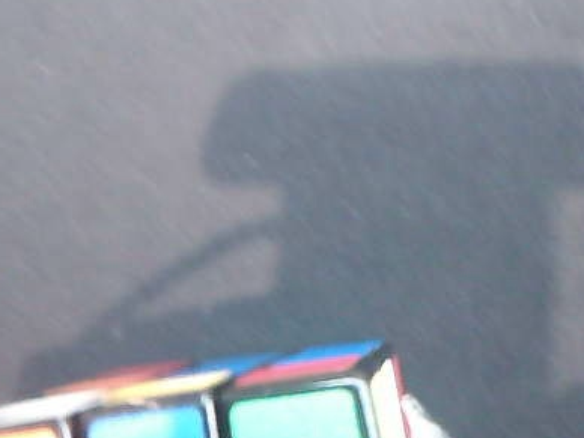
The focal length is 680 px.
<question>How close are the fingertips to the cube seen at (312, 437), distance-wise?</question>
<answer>Approximately 2.0 cm.</answer>
